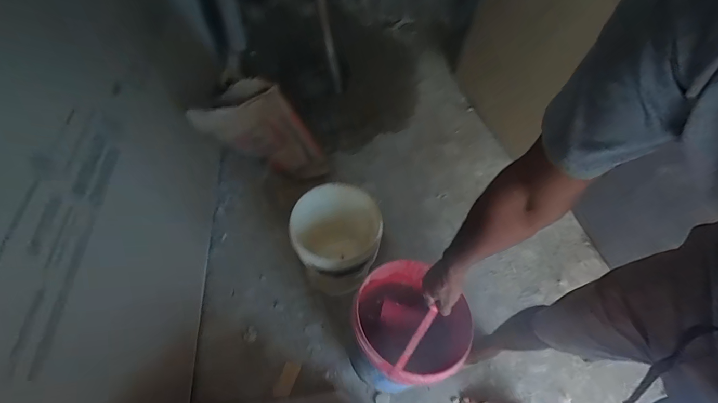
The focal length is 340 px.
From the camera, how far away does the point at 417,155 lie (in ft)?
5.817

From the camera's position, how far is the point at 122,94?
1.162m

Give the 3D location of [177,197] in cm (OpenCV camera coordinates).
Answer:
(-73.1, -1.6, 134.2)

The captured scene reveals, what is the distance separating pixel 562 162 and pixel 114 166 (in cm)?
131.2

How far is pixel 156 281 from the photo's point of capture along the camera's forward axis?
1.217 meters

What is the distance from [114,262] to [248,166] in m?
0.608

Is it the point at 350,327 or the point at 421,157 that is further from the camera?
the point at 421,157

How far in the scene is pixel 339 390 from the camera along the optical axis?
1106 millimetres

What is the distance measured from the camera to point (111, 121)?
3.432ft

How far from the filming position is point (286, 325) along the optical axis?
1246 mm

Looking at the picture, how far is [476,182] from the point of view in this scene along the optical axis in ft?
5.616

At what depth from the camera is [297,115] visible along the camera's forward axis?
138.5 centimetres

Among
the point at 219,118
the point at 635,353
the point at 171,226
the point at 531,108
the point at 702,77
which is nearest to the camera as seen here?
the point at 702,77

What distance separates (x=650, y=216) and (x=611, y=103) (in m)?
1.183

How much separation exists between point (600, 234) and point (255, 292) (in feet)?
4.299

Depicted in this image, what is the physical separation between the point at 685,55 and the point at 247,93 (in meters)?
1.142

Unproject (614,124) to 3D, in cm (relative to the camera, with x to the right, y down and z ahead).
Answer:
(22.6, -6.8, 29.9)

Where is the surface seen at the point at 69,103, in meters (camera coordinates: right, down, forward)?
(-0.805, -0.273, 0.924)

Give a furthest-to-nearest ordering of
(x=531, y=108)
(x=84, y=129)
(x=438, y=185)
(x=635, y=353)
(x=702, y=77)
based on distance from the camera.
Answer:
(x=531, y=108)
(x=438, y=185)
(x=84, y=129)
(x=635, y=353)
(x=702, y=77)

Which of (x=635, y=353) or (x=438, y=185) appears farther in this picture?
(x=438, y=185)

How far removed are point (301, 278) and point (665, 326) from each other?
1.114 m

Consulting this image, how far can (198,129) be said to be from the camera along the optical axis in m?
1.256

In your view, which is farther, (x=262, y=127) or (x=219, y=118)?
(x=262, y=127)
